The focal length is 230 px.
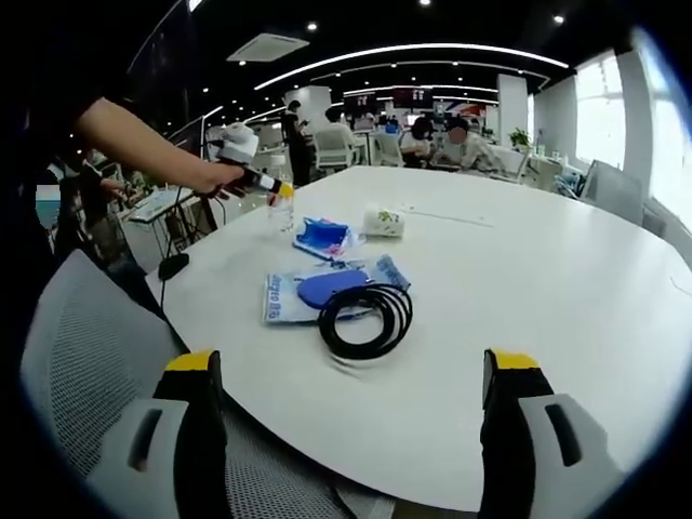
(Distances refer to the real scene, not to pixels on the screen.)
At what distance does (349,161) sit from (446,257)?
2806mm

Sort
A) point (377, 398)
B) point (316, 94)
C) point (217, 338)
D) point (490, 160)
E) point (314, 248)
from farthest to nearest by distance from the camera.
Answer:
point (316, 94) → point (490, 160) → point (314, 248) → point (217, 338) → point (377, 398)

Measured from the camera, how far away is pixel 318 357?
252 millimetres

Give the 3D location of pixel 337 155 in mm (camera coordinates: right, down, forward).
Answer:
(-162, -1305, 2777)

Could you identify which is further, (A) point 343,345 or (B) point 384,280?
(B) point 384,280

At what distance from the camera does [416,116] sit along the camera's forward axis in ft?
9.144

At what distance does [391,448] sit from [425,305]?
0.664ft

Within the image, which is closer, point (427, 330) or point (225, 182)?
point (427, 330)

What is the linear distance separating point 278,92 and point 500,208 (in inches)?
252.33

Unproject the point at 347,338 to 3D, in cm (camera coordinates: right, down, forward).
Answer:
(-0.3, 10.5, 27.2)

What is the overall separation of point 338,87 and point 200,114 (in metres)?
3.826

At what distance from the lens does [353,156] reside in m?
2.997

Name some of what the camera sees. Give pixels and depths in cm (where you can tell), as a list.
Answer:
- printed packet (283,304): 31.9 cm
- white table (541,281): 30.5 cm
- blue packet (324,236): 47.2 cm
- coiled black cable (366,317)
- small crumpled wrapper (383,223): 46.1 cm

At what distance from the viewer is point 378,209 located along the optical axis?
18.39 inches

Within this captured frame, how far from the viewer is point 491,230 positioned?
19.00 inches

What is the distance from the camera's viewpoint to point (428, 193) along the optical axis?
0.742m

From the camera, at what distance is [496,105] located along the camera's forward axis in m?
3.871

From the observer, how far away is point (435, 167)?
2.263 meters
